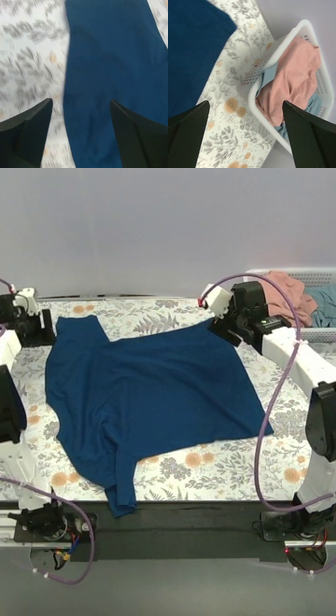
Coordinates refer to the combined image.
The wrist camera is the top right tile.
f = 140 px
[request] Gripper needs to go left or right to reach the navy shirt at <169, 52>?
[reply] left
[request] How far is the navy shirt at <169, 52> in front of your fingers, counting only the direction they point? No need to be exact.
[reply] roughly 121 mm
